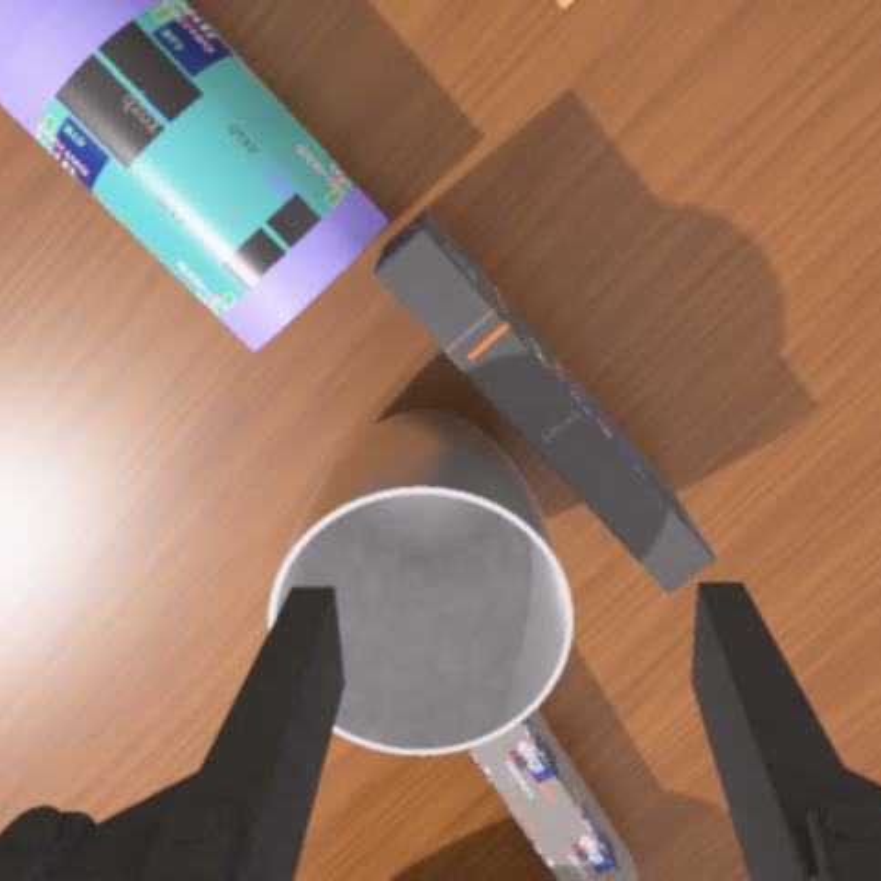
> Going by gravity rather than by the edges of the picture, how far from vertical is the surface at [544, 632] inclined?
1°.
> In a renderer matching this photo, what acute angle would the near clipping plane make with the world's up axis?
71°.
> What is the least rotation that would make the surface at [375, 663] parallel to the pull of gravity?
3°.
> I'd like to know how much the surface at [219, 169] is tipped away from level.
16°.
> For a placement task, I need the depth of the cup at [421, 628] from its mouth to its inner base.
4.3 inches.
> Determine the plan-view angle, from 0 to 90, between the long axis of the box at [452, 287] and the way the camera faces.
41°.
